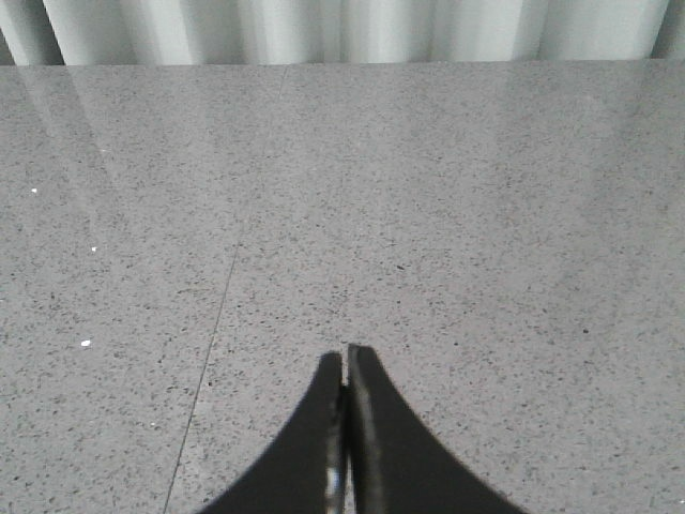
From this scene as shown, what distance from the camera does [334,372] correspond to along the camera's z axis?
101 mm

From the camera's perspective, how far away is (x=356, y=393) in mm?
92

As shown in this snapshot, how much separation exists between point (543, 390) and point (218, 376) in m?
0.19

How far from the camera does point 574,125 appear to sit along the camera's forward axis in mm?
522

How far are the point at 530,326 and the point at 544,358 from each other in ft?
0.08

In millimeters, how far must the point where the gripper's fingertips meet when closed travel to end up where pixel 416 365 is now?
211

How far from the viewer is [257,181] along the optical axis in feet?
1.52

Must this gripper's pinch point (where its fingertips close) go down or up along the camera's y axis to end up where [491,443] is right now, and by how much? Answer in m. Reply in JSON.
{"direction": "down", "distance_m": 0.074}

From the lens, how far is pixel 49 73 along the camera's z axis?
2.082 ft

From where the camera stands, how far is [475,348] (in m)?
0.33

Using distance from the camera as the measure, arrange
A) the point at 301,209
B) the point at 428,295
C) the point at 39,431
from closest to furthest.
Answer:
1. the point at 39,431
2. the point at 428,295
3. the point at 301,209

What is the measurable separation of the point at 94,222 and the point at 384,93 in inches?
12.90

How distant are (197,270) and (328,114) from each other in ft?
0.81

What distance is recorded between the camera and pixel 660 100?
21.98 inches

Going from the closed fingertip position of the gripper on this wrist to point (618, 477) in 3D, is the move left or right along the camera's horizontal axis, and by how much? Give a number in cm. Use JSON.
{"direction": "right", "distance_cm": 13.8}

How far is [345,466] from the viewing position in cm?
8.4

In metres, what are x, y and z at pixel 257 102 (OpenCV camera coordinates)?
(-0.089, -0.155, 0.574)

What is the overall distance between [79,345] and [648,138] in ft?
1.68

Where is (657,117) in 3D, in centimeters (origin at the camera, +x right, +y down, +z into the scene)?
(31.9, -12.7, 53.2)

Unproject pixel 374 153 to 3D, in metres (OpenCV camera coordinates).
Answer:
(0.033, -0.085, 0.494)

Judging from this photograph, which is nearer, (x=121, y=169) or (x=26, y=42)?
(x=121, y=169)

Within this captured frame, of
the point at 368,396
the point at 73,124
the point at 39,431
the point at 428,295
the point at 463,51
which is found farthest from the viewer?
the point at 463,51

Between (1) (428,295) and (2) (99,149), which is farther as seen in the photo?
(2) (99,149)

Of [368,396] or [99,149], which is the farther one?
[99,149]

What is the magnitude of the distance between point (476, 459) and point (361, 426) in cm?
22.0

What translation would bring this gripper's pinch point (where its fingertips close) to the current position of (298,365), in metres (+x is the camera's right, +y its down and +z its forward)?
(-0.028, 0.042, 0.204)

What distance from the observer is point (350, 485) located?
0.308 ft
